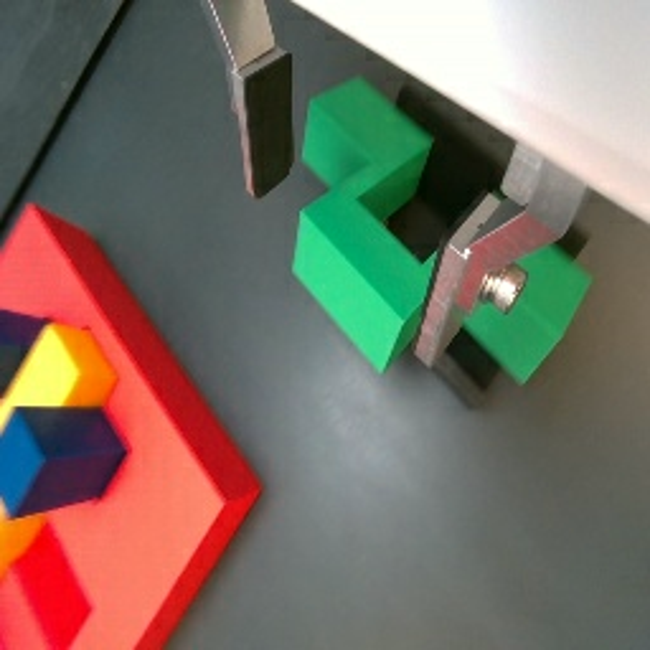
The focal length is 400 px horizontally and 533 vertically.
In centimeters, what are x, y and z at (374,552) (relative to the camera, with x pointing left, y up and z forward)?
(-3.6, -10.4, 24.6)

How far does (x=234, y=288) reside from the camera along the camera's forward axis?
29.7cm

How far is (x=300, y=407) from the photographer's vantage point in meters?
0.27

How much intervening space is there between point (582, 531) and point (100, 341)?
30.1 centimetres

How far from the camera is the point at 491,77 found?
0.07 metres

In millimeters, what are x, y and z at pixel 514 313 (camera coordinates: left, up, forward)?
(-93, 5, 187)

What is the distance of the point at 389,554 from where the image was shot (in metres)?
0.24

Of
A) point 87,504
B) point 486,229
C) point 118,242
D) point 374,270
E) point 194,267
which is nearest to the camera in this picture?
point 486,229

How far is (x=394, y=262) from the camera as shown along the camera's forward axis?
178mm

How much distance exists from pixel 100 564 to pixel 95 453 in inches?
2.33

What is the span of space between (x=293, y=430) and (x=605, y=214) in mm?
214

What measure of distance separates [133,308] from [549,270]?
28.2cm

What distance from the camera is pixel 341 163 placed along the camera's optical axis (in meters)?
0.23

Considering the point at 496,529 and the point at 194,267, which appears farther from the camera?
the point at 194,267

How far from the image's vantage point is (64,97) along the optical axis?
36.3cm

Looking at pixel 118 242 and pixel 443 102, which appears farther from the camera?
pixel 118 242

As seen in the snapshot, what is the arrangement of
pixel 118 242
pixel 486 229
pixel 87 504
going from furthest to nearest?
pixel 118 242
pixel 87 504
pixel 486 229

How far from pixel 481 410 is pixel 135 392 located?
0.21 m

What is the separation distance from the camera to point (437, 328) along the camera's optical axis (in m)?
0.13

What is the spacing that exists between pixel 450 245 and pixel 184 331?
244mm

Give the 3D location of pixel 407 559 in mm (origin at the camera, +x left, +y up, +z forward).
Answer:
(-55, -105, 240)

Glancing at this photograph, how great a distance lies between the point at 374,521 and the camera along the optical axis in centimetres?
24.8
